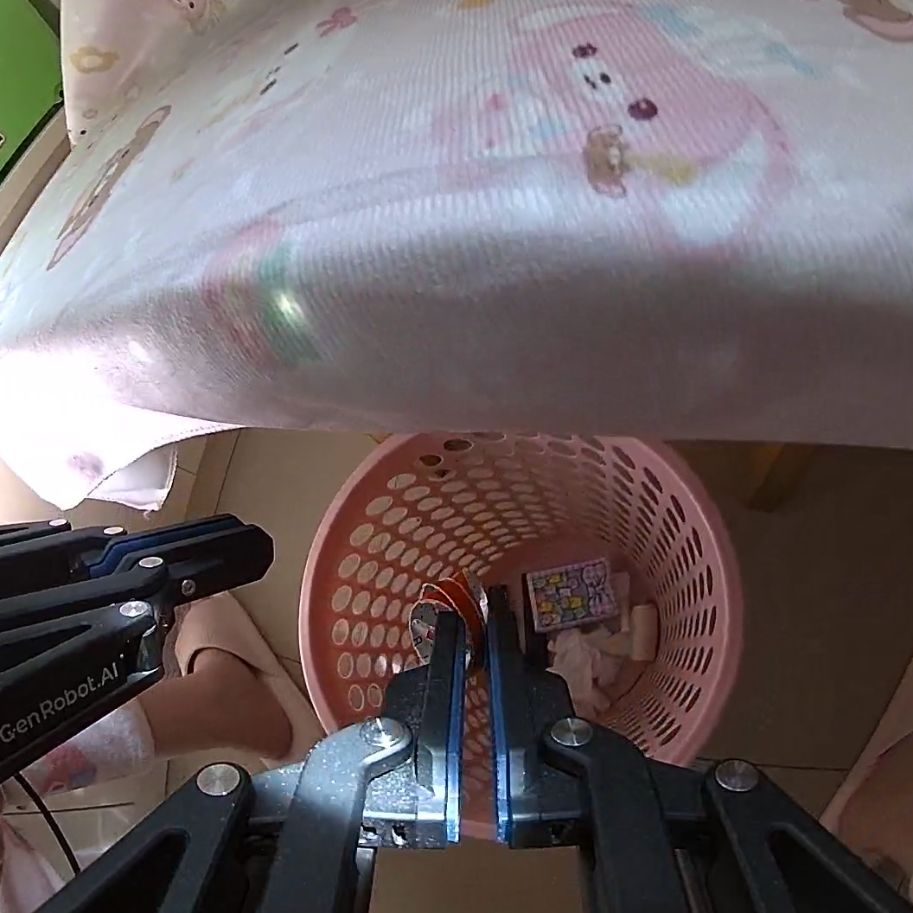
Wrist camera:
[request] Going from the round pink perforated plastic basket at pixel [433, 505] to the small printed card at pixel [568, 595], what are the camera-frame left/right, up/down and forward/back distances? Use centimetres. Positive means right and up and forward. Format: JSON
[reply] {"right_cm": 10.9, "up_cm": -7.9, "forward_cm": 7.1}
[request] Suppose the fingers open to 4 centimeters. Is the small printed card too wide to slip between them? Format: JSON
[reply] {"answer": true}
